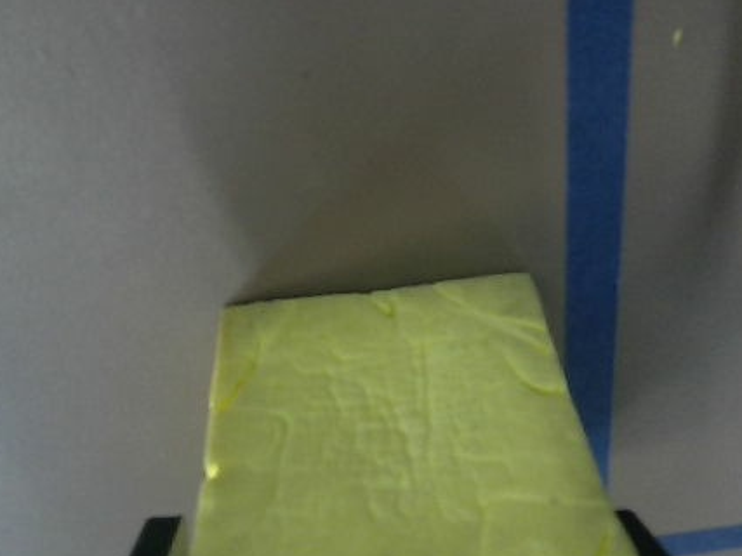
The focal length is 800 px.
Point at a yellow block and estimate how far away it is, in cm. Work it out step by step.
Pixel: (404, 504)
Opposite edges: (205, 468), (595, 468)
Apparent size = 595 - 205 = 390 px
Physical size ≈ 5.8 cm
Distance from the camera = focal length · physical size / apparent size = 800 · 5.8 / 390 = 11.9 cm
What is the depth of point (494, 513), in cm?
11.0
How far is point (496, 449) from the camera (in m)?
0.12
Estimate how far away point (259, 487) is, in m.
0.12
